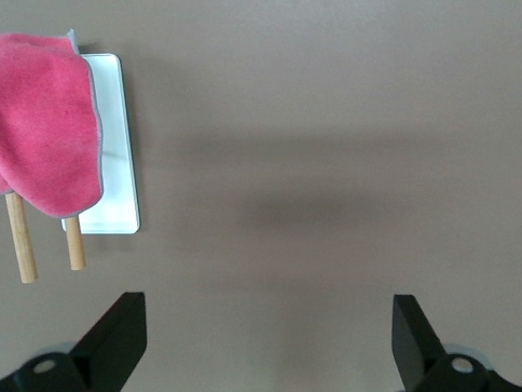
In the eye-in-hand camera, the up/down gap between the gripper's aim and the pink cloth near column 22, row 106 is eight centimetres up.
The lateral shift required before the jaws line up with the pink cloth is twenty-five centimetres left.
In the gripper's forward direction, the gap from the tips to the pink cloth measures twenty-four centimetres.
